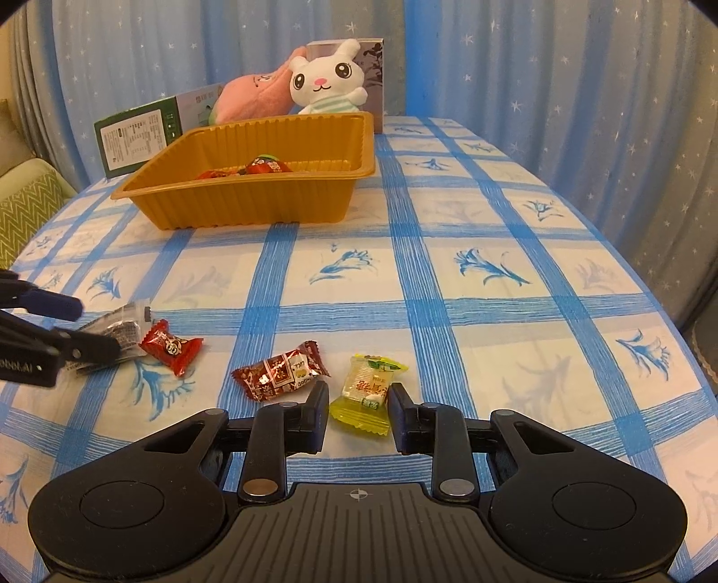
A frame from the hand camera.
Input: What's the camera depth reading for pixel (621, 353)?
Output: 7.5 inches
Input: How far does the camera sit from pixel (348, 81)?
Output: 17.1 inches
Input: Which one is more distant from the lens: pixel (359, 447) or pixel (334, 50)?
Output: Pixel (334, 50)
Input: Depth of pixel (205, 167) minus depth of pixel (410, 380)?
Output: 9.3 inches
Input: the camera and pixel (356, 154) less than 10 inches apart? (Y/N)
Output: N
